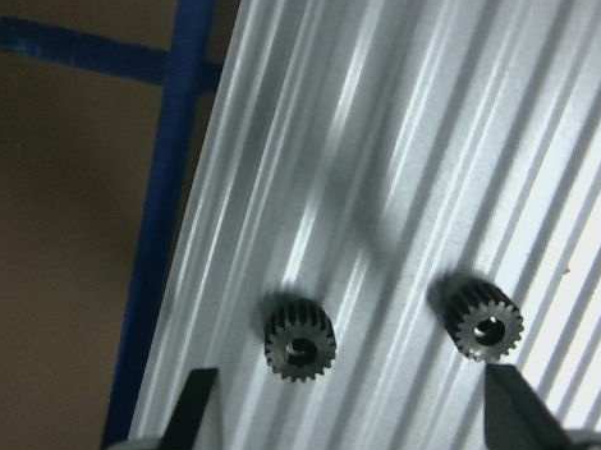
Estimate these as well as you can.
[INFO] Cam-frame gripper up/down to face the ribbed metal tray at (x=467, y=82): Up
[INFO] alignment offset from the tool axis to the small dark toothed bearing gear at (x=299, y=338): Left: 1.4 centimetres, up: 0.8 centimetres
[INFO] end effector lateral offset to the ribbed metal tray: Right: 3.4 centimetres
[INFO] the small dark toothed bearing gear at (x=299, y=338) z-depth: 17.8 centimetres
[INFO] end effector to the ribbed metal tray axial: 2.1 centimetres
